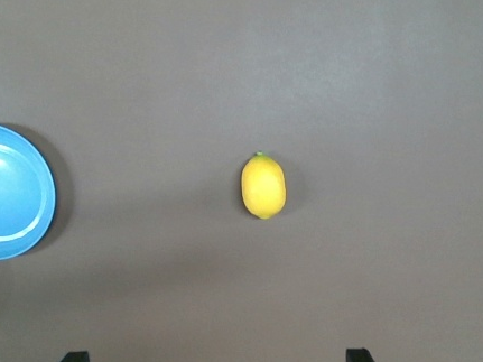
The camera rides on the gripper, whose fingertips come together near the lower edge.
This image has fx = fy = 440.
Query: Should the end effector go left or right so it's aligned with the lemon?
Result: The answer is right.
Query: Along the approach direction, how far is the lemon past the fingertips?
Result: About 408 mm, forward only.
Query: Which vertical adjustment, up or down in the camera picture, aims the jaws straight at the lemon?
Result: Camera frame says up.
